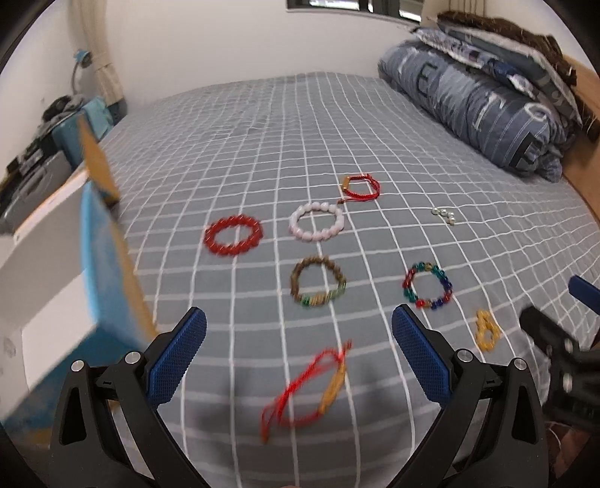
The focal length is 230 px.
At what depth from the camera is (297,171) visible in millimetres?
396

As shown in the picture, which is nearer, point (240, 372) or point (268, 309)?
point (240, 372)

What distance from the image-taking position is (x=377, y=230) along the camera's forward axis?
0.29 m

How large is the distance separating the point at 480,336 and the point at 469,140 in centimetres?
66.6

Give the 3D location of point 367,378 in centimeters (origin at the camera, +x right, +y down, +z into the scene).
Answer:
(6.0, 11.3, 16.9)

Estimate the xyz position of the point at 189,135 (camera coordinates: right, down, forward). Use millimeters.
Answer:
(-338, -347, 605)

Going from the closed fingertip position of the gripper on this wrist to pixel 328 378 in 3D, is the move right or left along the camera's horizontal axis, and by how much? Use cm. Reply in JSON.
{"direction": "right", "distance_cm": 2.6}

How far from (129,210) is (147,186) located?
84mm

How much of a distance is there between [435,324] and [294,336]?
147 millimetres

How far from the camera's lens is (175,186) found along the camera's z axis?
39.0cm

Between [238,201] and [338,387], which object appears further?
[238,201]

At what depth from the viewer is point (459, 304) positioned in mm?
211

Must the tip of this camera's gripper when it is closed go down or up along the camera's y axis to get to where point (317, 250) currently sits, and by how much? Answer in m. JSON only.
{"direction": "up", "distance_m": 0.030}

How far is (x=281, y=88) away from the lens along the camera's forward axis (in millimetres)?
830

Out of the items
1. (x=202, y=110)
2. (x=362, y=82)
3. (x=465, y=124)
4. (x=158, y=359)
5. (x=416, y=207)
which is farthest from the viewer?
(x=362, y=82)

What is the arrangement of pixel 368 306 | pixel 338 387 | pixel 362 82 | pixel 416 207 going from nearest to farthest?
pixel 338 387 < pixel 368 306 < pixel 416 207 < pixel 362 82

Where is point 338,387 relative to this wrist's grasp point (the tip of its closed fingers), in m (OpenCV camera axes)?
(0.033, 0.081, 0.031)

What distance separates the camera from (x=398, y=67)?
0.72 m

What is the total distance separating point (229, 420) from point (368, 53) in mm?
1373

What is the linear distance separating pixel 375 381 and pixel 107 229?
332mm

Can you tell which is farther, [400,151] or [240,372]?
[400,151]

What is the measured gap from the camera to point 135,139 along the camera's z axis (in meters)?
0.66

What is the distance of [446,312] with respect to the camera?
0.678 ft

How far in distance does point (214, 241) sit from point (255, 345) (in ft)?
0.47

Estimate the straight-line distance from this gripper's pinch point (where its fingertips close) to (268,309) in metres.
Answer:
0.10

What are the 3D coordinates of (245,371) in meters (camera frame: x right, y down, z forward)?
(-0.047, 0.110, 0.179)

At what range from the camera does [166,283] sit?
0.24m
